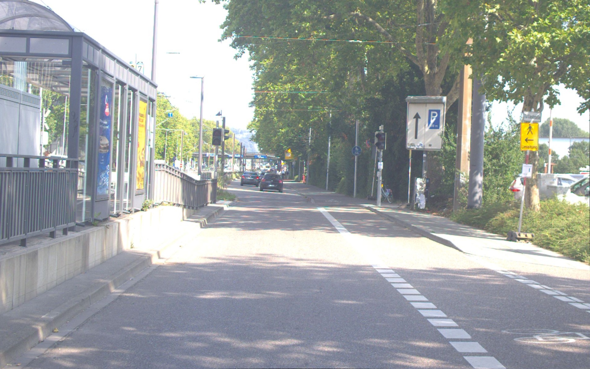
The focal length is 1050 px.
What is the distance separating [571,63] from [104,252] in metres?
15.5

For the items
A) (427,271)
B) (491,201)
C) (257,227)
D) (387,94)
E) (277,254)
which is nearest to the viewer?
(427,271)

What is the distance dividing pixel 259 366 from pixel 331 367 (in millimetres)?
538

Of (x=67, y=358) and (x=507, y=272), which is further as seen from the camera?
(x=507, y=272)

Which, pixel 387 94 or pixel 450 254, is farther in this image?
pixel 387 94

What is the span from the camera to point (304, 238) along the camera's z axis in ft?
71.9

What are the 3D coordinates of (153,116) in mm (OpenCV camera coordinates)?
(-2667, -1217, 20103)

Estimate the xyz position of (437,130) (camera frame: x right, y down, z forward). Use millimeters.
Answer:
(5417, -1867, 39419)

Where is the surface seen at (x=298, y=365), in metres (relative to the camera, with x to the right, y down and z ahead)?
(0.04, 1.38, 7.88)

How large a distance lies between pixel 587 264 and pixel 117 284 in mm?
9096

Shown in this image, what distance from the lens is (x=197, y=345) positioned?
28.6 ft

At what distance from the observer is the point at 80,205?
13.4 metres

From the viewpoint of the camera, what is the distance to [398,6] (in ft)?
155

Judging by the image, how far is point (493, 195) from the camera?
1391 inches

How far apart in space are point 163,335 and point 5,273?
61.6 inches

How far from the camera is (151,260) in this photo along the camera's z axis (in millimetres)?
15878

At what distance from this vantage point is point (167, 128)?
22084 mm

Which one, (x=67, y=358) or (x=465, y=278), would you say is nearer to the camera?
(x=67, y=358)

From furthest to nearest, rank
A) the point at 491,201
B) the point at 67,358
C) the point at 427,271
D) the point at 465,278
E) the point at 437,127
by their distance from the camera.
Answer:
the point at 437,127
the point at 491,201
the point at 427,271
the point at 465,278
the point at 67,358

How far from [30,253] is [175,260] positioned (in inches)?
253

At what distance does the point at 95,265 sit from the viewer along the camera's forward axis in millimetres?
13826

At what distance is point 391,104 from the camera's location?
48.9 m

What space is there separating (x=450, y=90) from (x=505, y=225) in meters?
14.9
